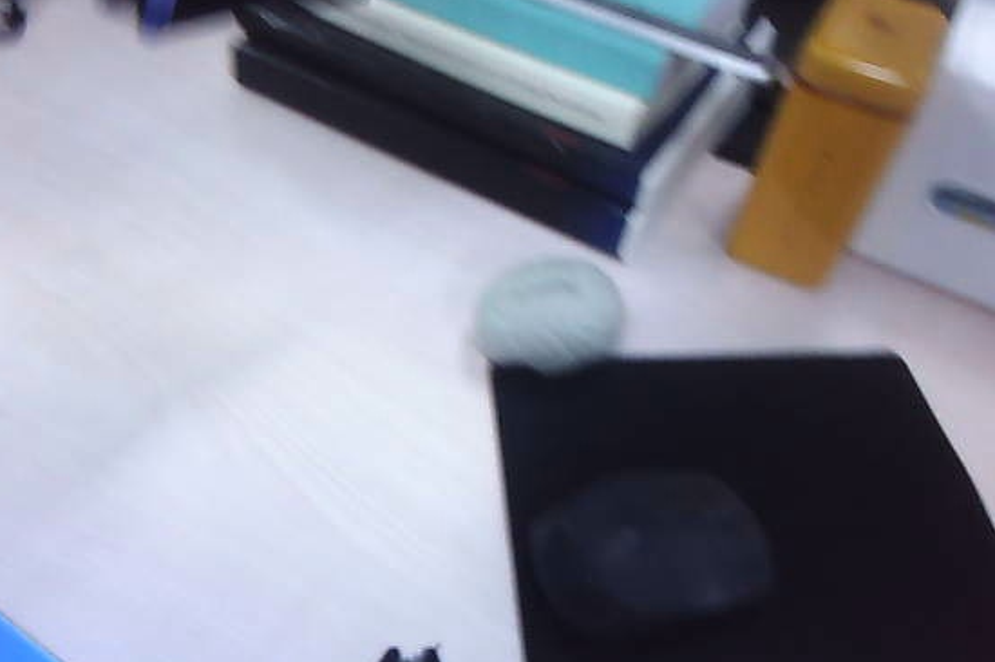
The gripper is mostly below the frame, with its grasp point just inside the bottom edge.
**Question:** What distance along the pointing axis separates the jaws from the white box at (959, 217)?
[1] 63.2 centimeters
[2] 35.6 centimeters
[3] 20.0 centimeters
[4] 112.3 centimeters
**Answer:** 2

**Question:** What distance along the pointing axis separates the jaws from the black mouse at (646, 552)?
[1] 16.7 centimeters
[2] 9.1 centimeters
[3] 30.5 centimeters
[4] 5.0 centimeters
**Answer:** 1

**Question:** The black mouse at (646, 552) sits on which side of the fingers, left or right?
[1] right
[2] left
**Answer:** 1

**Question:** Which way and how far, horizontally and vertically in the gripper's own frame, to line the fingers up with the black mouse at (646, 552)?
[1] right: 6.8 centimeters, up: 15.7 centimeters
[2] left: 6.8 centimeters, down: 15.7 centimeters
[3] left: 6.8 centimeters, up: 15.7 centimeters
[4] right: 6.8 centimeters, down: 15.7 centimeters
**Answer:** 4

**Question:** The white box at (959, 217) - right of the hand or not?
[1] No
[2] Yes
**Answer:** 2

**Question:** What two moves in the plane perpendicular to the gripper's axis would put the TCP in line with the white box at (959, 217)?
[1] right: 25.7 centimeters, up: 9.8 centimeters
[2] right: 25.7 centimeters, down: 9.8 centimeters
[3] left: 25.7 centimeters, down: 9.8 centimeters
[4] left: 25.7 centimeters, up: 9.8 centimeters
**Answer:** 2

